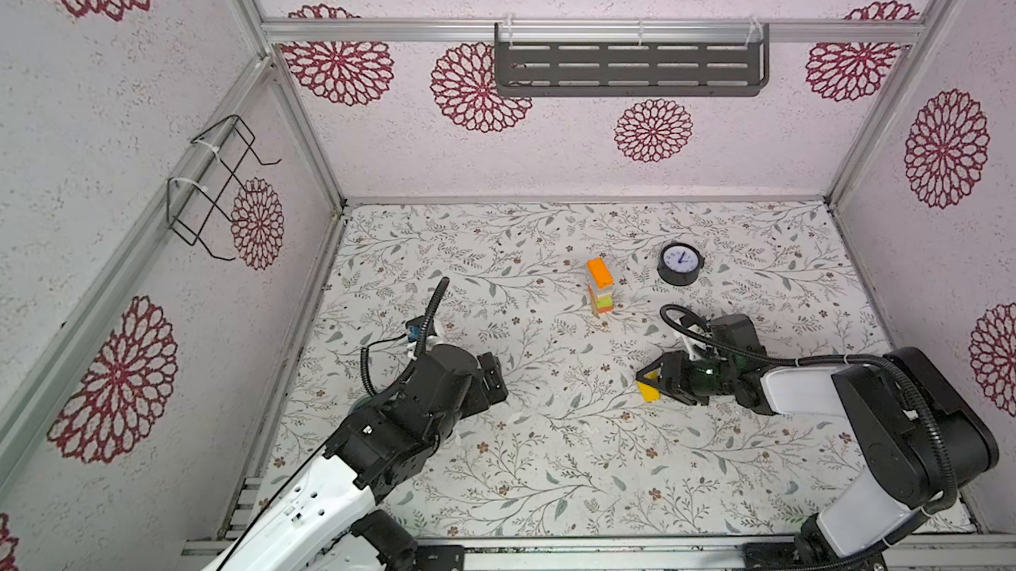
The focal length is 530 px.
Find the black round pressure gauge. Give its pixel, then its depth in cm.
(680, 263), 109.3 cm
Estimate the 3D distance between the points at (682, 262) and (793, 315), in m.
0.240
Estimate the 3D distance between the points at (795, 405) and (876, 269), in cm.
63.7
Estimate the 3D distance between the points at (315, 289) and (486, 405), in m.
0.615
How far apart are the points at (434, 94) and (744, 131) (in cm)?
66.5
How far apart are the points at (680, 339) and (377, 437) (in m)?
0.630
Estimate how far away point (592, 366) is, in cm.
96.9
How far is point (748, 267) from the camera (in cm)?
112.0
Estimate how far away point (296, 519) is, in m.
0.472
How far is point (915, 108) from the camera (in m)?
1.016
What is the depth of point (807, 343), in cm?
100.4
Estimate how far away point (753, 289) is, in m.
1.082
